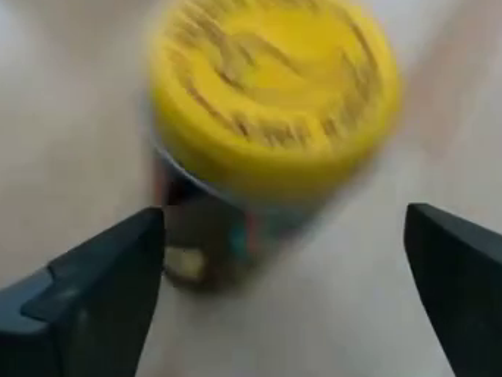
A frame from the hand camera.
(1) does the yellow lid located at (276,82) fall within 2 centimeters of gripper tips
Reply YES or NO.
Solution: NO
